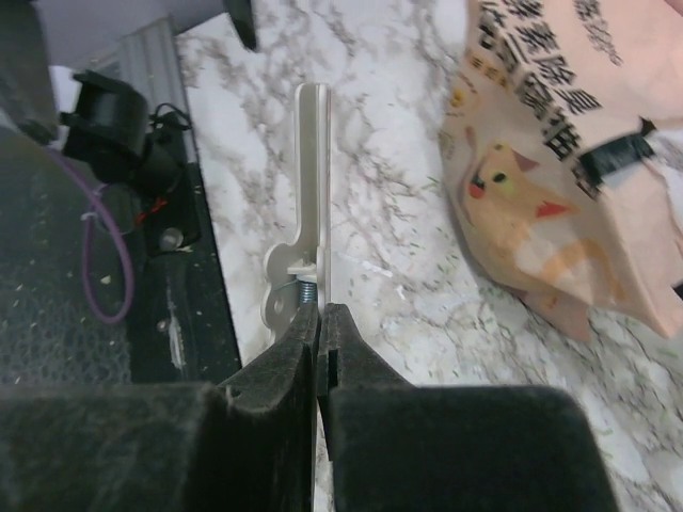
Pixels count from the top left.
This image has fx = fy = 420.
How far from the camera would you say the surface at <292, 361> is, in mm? About 90 mm from the camera.
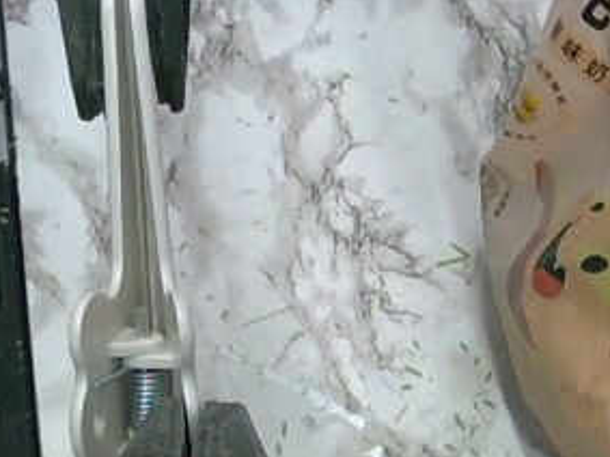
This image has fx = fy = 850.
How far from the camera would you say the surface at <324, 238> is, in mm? About 485 mm from the camera.
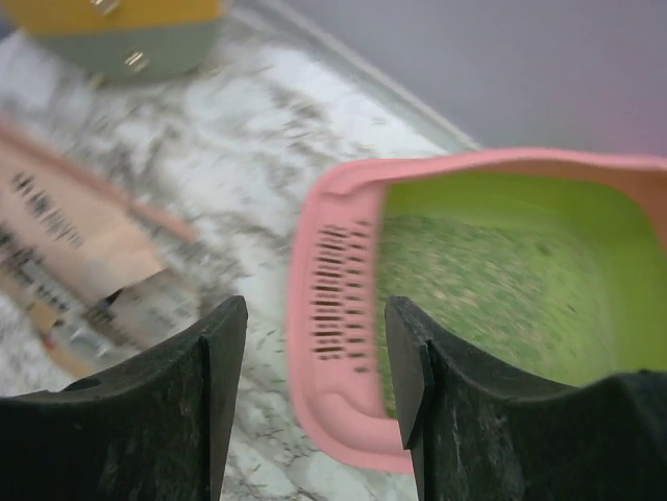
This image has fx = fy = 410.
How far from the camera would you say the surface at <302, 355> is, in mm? About 336 mm from the camera.
